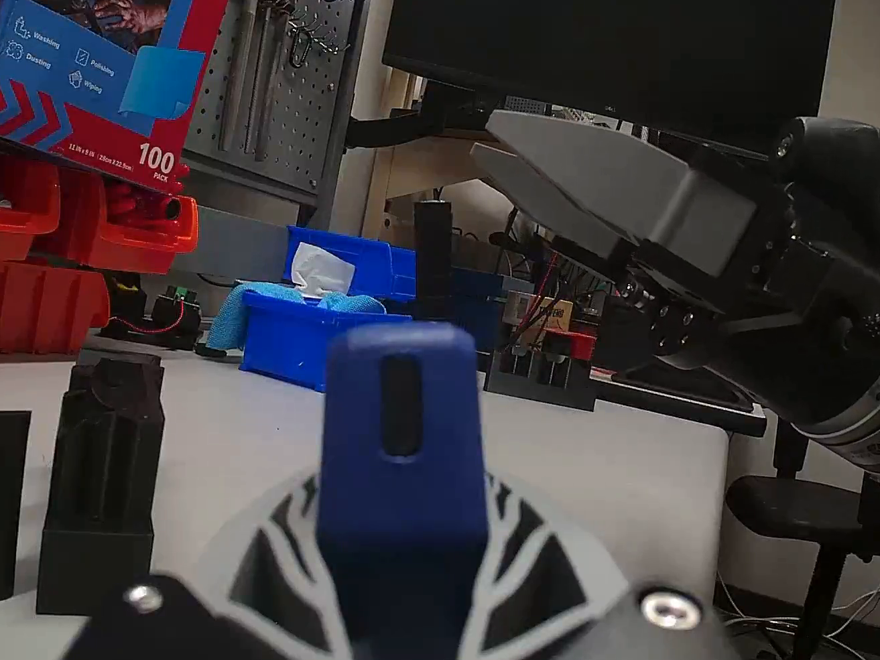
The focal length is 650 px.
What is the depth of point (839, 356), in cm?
22.1
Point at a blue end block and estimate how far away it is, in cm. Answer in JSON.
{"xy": [403, 523], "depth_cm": 8.9}
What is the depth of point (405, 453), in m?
0.090
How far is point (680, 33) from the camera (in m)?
0.830
